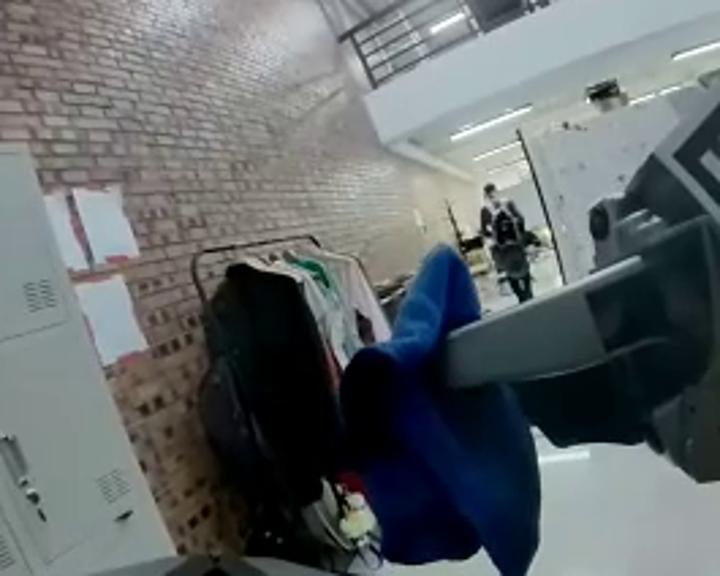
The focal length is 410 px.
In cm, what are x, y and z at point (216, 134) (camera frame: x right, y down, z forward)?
(-74.1, -86.5, 212.3)

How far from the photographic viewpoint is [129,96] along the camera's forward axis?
5.306ft

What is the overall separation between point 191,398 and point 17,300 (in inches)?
37.67

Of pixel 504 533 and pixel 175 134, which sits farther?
pixel 175 134

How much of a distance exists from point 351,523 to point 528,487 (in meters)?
1.656

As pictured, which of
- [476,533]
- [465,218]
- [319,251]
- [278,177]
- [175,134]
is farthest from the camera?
[465,218]

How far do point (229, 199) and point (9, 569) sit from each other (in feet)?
6.245

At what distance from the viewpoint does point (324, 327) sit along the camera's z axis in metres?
1.594

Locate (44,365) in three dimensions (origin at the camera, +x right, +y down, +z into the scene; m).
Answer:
(-0.620, 0.144, 0.645)

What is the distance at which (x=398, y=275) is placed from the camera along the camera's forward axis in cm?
419.7

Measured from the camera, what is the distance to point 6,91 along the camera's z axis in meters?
1.067

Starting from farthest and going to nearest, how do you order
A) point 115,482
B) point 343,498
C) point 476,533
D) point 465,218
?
point 465,218 → point 343,498 → point 115,482 → point 476,533

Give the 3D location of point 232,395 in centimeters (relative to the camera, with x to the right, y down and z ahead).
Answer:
(-40.6, 35.1, 126.5)

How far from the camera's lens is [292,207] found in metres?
2.643

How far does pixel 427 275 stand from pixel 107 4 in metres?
2.402

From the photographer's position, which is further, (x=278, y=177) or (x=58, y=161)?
(x=278, y=177)

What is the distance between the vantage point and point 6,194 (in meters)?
0.663

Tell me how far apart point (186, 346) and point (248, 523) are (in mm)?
841

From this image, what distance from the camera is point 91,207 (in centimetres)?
128.7

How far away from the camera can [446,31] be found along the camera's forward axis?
533.7 cm

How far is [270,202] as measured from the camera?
242.3cm

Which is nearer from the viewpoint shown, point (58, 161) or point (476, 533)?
point (476, 533)

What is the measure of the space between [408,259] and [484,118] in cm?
241.2
